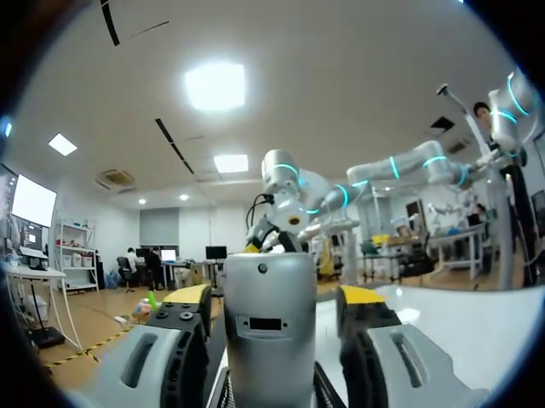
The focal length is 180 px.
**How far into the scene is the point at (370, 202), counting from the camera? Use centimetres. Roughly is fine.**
473 centimetres

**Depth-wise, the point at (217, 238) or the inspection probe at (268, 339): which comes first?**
the inspection probe at (268, 339)

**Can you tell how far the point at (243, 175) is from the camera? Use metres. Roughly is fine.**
3.84 metres

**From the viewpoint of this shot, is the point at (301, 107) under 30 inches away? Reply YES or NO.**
NO

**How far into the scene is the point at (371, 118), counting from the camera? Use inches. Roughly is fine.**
87 inches

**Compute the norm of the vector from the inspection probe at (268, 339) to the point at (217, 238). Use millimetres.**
4867 millimetres

